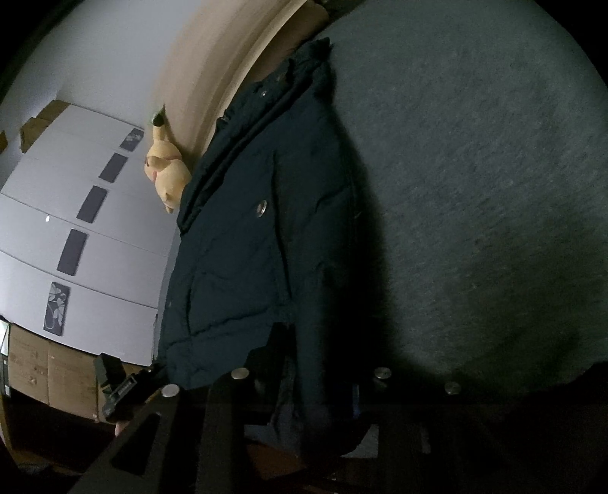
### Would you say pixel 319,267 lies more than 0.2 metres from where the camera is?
No

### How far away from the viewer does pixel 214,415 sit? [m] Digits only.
0.057

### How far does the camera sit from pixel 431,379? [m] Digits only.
0.087

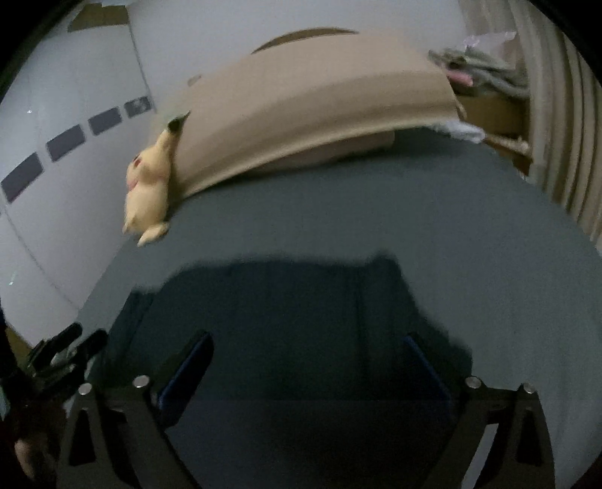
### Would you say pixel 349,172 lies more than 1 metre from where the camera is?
No

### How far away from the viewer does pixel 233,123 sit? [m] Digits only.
0.595

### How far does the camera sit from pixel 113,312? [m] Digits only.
0.409

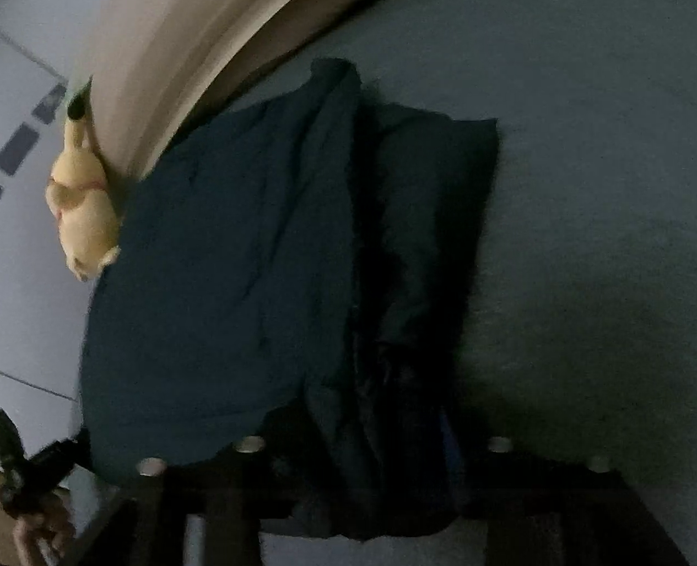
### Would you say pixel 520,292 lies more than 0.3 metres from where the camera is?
No

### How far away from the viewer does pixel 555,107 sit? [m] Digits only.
0.196

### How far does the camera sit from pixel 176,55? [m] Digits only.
0.444

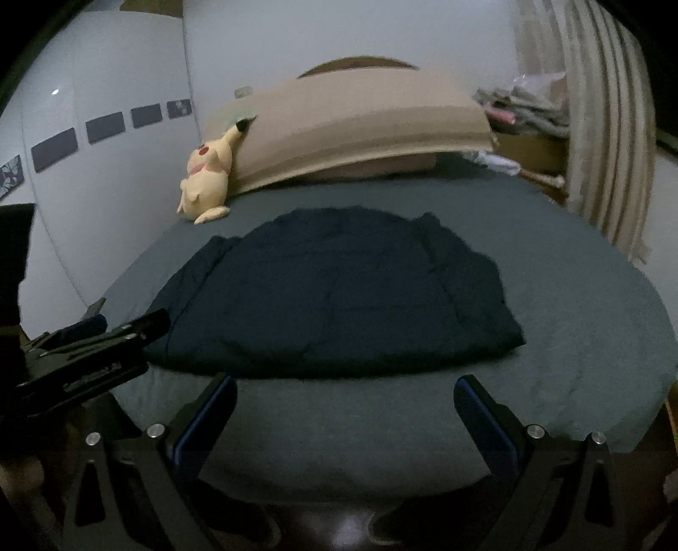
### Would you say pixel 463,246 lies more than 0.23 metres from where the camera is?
Yes

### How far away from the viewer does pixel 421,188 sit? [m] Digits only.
0.728

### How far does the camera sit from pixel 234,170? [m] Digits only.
0.874

